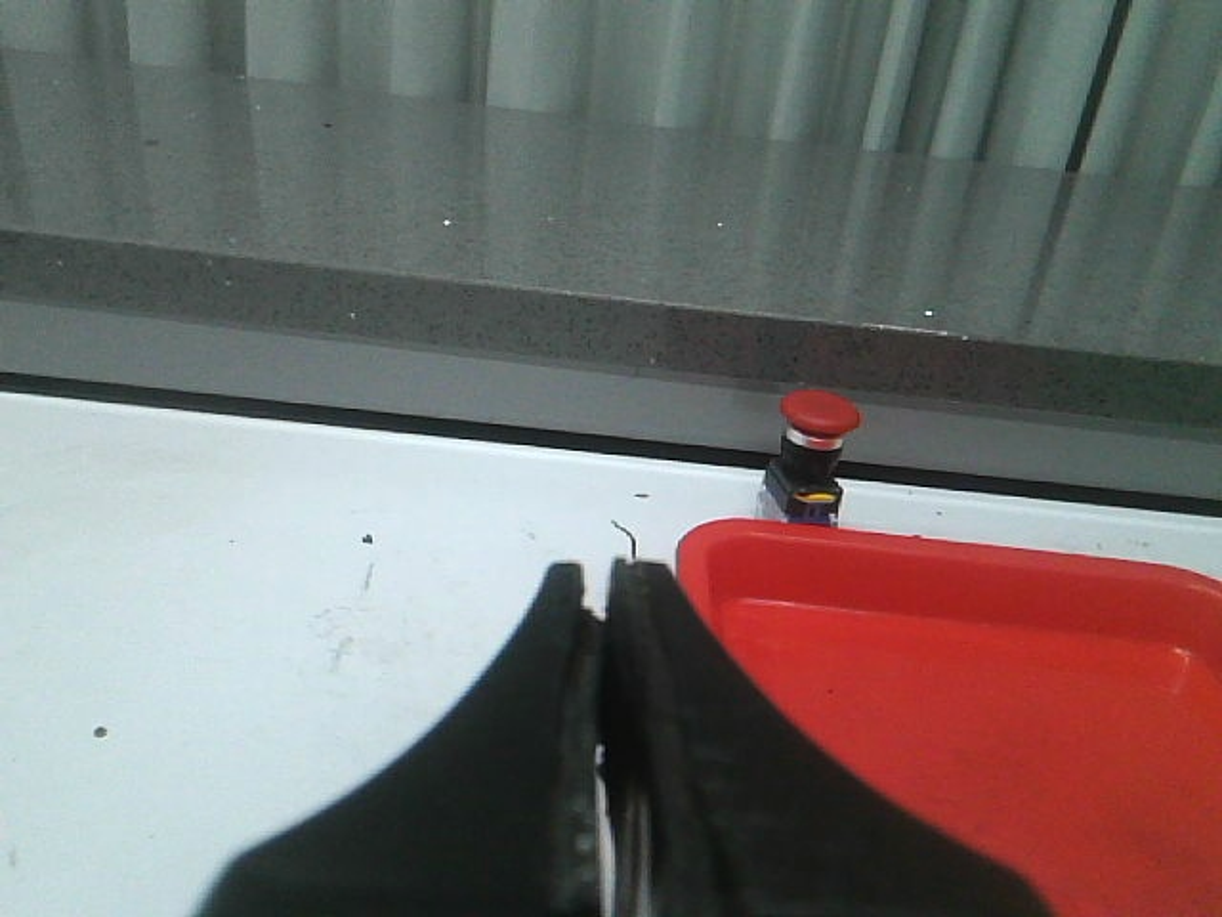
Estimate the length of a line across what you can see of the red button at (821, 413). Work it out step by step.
Real size: about 3.8 cm
Endpoints: (781, 409), (860, 417)
Apparent size = sqrt((860 - 781)^2 + (417 - 409)^2) = 79 px
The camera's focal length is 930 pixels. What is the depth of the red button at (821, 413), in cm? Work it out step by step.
Depth = focal length * real size / apparent size = 930 * 3.8 / 79 = 44.7 cm
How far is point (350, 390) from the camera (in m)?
0.547
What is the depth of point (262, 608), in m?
0.392
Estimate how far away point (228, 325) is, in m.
0.531
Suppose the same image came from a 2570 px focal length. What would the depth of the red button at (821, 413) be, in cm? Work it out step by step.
Depth = focal length * real size / apparent size = 2570 * 3.8 / 79 = 123.6 cm
